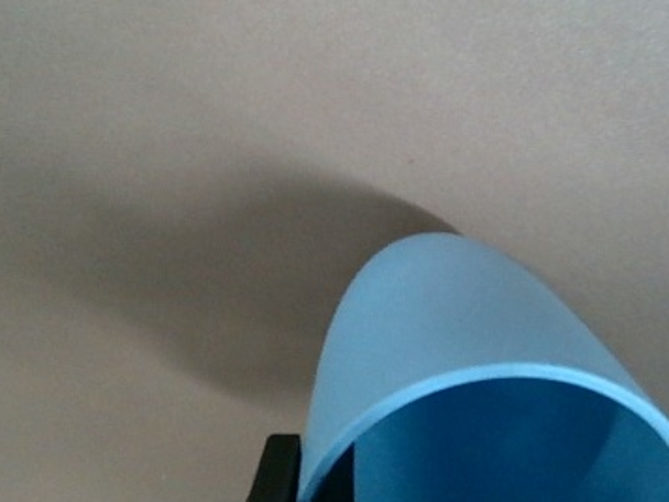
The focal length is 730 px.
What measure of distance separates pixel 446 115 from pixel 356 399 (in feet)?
0.370

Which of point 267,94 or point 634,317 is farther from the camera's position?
point 634,317

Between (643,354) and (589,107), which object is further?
(643,354)

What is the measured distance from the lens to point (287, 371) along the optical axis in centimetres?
24.7

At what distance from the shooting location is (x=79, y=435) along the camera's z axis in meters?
0.255

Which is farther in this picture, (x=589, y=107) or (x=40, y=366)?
(x=40, y=366)

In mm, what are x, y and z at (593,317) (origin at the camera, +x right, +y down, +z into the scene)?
(87, 22, 241)

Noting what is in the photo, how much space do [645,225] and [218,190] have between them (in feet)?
0.445

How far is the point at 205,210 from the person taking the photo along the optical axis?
0.739ft

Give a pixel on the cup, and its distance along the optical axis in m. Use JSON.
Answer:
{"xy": [499, 413], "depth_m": 0.218}

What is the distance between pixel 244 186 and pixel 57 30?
0.069 metres

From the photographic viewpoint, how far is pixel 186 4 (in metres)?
0.203

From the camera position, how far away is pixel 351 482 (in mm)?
144

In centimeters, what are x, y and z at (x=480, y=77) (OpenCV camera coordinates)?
(4.3, -5.1, 21.1)

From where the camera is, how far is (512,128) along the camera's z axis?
0.712ft

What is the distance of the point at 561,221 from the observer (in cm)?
22.8

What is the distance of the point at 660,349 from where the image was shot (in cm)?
24.6

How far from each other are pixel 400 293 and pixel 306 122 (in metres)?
0.069
